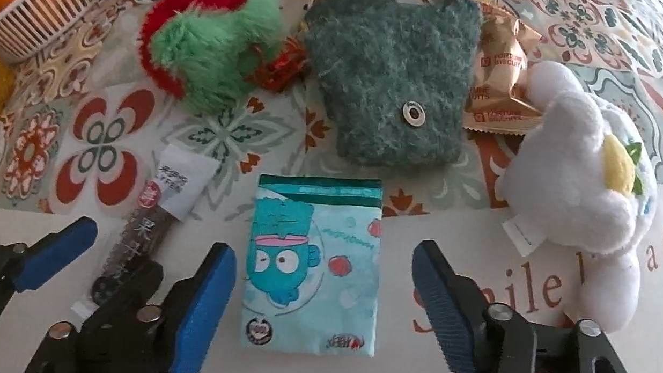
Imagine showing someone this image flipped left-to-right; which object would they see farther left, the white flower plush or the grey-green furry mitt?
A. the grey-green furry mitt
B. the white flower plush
B
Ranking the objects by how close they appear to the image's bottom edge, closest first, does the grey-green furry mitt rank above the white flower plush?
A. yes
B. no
B
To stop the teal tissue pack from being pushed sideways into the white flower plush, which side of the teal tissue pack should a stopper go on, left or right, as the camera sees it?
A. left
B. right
B
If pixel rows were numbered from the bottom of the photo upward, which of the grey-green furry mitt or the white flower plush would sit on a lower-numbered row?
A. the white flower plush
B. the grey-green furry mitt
A
